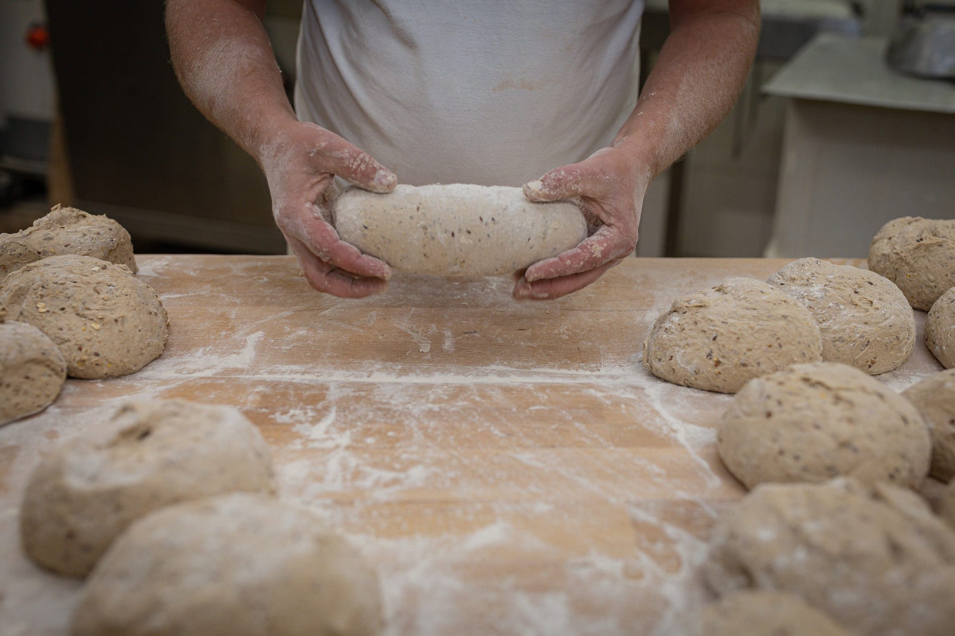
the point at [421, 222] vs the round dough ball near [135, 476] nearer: The round dough ball near [135, 476]
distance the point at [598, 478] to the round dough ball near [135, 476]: 32.0 centimetres
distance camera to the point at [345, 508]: 73.8 centimetres
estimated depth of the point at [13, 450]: 78.9 centimetres
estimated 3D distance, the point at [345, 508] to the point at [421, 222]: 25.0 centimetres
